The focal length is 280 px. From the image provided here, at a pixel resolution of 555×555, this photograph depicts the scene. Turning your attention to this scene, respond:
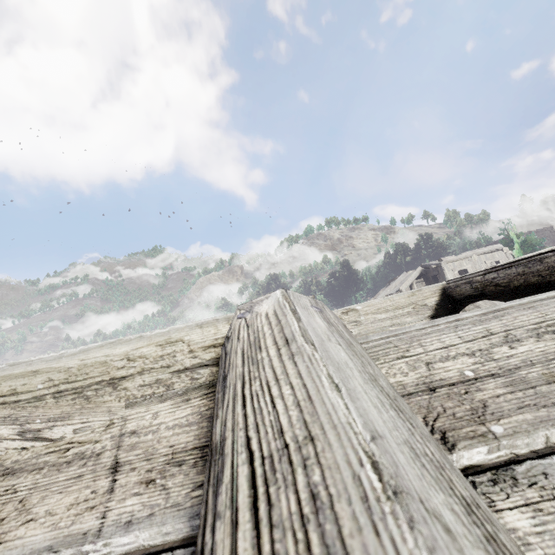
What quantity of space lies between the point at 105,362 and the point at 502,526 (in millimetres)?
1320

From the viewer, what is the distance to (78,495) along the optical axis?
795 millimetres

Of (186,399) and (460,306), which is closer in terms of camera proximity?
(186,399)

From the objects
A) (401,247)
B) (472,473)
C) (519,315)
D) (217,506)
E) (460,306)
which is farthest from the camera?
(401,247)

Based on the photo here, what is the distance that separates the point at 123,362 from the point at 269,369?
0.84m

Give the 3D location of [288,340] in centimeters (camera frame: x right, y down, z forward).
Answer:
(3, 17, 73)

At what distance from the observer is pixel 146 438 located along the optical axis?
37.1 inches

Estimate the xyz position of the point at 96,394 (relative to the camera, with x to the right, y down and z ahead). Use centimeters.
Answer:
(-75, 49, 116)

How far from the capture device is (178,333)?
3.97 ft

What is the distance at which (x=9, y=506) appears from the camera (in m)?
0.81

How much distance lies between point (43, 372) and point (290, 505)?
1.30 metres

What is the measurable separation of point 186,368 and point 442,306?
3550 mm

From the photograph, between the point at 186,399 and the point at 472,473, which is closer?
the point at 472,473

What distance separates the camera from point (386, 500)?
33 centimetres

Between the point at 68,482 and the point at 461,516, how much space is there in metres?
1.05

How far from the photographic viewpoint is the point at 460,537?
32 cm

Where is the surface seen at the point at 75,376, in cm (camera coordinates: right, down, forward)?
(-85, 42, 117)

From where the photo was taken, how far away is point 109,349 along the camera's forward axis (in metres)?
1.20

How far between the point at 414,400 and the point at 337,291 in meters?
66.1

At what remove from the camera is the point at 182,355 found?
1.19 m

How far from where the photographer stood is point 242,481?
423mm

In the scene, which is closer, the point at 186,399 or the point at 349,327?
the point at 186,399

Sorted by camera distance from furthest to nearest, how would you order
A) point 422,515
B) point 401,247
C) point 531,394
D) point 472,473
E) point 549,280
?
point 401,247
point 549,280
point 531,394
point 472,473
point 422,515
